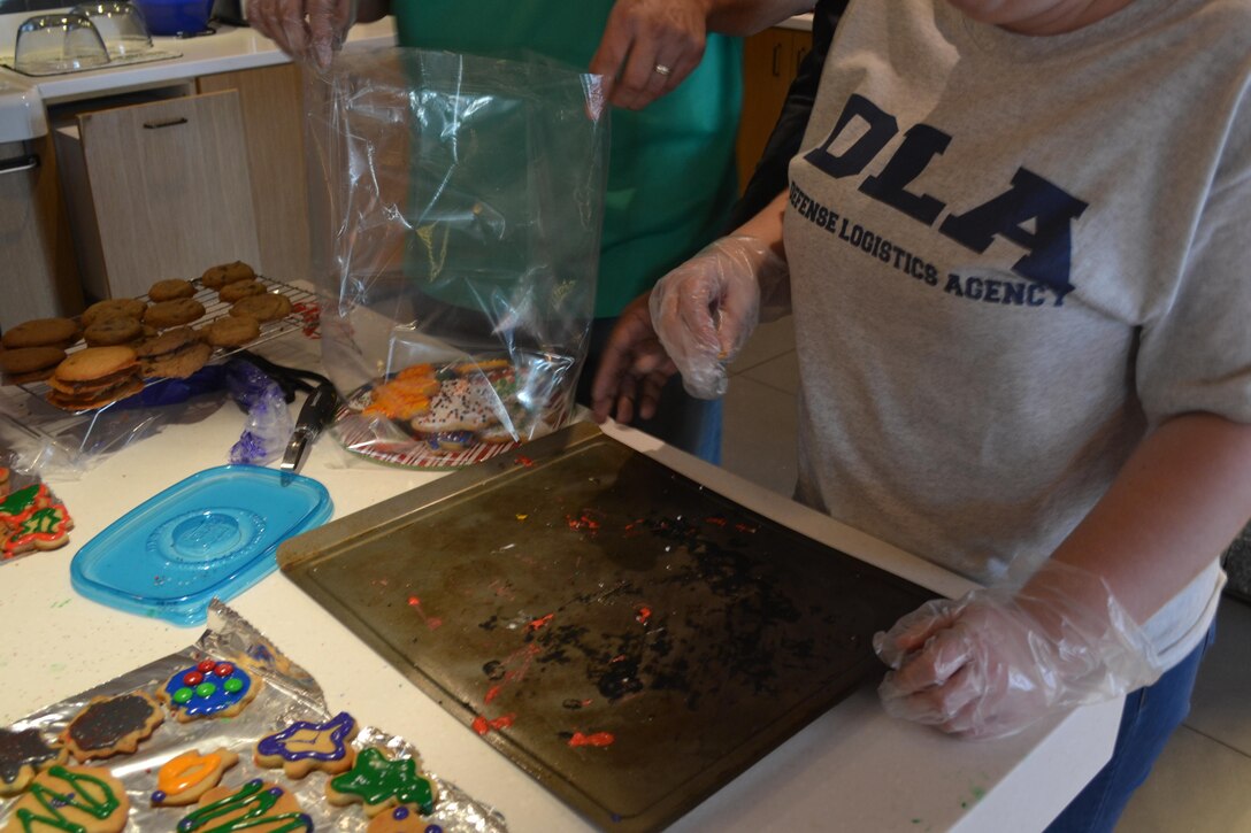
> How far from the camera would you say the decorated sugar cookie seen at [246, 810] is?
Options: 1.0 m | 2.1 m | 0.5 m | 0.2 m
1.0 m
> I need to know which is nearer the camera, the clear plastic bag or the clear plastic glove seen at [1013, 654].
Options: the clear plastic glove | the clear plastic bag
the clear plastic glove
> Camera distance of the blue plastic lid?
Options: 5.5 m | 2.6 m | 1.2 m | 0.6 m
1.2 m
